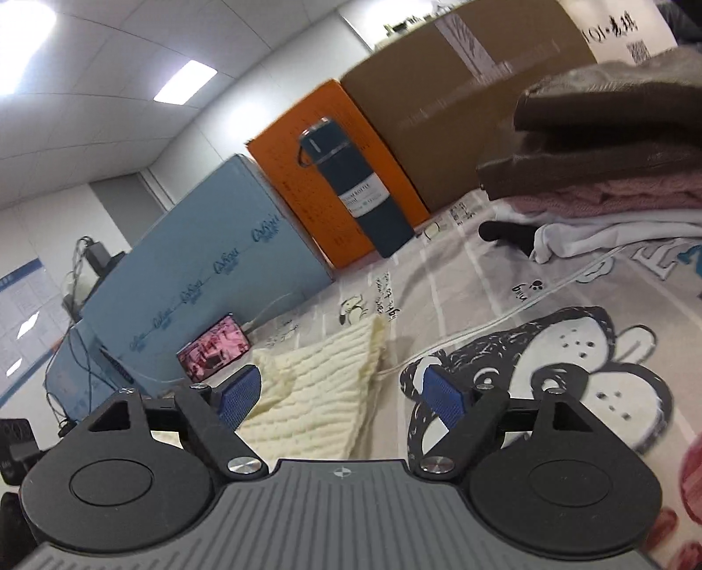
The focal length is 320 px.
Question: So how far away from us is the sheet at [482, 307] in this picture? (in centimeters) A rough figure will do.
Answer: I'd say 24 cm.

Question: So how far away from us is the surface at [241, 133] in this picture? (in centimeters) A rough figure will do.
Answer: I'd say 379 cm.

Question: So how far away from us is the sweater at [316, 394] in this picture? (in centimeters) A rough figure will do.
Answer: I'd say 26 cm.

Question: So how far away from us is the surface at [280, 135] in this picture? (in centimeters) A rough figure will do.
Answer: I'd say 51 cm.

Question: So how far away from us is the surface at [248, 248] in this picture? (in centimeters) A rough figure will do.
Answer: I'd say 53 cm.

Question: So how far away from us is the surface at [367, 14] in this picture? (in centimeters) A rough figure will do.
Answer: I'd say 298 cm.

